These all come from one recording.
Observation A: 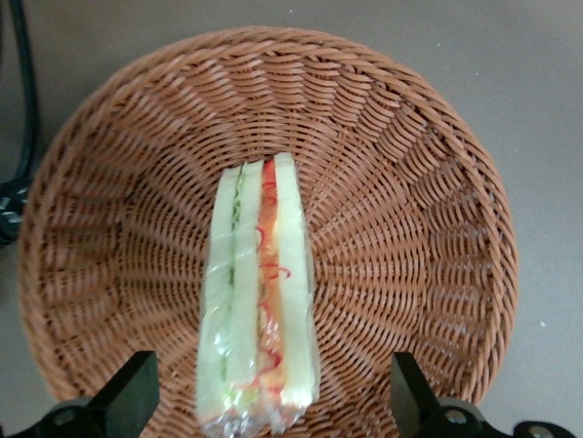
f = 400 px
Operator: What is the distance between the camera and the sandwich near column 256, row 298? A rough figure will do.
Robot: about 184mm
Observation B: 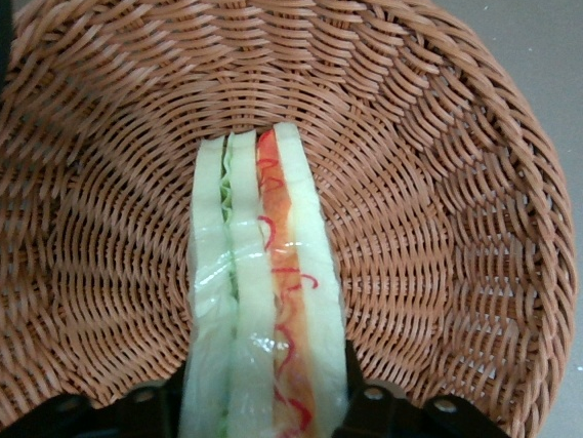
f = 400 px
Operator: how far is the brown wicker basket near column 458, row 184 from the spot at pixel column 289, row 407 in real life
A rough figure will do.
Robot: about 134mm
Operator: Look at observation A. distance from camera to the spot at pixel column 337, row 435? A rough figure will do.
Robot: about 266mm
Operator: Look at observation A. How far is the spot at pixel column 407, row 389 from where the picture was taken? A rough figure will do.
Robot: about 118mm
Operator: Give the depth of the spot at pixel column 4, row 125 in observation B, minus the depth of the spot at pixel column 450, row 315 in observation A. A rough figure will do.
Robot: -72mm
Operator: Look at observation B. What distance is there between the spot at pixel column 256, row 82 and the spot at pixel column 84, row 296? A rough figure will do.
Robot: about 145mm
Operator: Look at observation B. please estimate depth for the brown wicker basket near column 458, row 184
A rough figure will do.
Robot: about 196mm
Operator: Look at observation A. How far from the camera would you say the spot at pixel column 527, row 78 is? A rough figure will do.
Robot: about 269mm
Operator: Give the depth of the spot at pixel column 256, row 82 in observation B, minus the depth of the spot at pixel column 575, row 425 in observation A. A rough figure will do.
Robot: -82mm
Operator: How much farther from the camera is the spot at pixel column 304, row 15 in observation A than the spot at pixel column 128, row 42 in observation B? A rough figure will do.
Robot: 87mm
